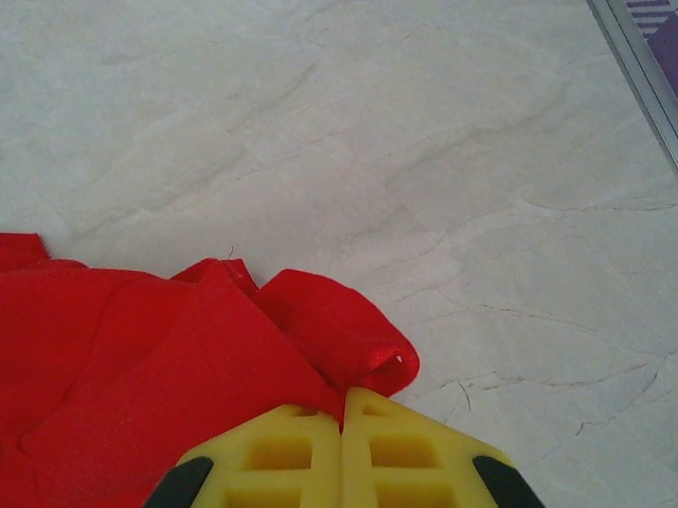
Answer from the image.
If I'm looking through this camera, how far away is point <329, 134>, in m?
0.337 m.

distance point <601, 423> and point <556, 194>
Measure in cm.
16.2 cm.

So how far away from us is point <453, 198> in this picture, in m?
0.316 m.

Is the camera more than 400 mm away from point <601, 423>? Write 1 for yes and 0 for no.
0

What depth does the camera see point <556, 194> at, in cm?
31.1 cm.

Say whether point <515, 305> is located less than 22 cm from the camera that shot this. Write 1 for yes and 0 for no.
0

